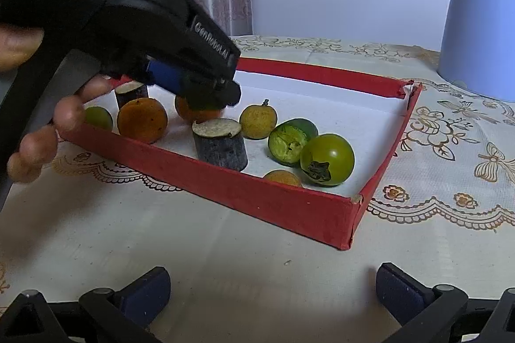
<question>Along the camera's left-right direction, which way would the green round fruit at (x=326, y=155) have to move to get closer to the dark cut cylinder at (x=219, y=139): right or left?</question>
<answer>left</answer>
<question>To line the green round fruit at (x=326, y=155) up vertically with the dark cut cylinder at (x=219, y=139) in the picture, must the green round fruit at (x=326, y=155) slide to the left?</question>
<answer>yes</answer>
